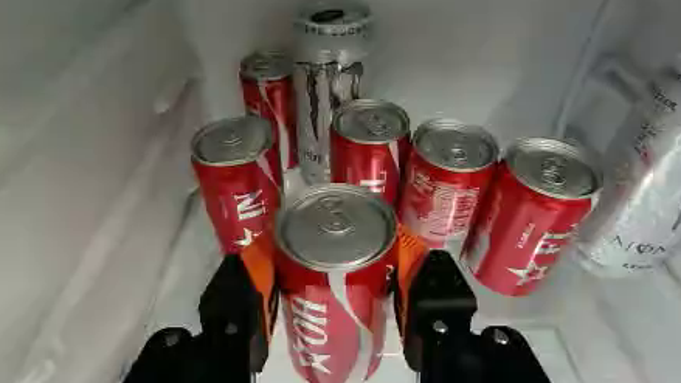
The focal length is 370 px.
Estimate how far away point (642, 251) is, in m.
0.246
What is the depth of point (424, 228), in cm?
24.3
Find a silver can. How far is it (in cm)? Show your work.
Pixel: (334, 33)
Edges: (297, 93), (359, 93)
Size in the image = 359 - 297 = 62 px
Actual size ≈ 4.8 cm
Distance from the camera = focal length · actual size / size in the image = 370 · 4.8 / 62 = 28.6 cm
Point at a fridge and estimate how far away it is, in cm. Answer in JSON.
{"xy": [44, 14], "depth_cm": 16.9}
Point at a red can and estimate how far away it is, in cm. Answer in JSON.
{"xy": [546, 185], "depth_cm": 21.2}
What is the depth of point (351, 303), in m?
0.149
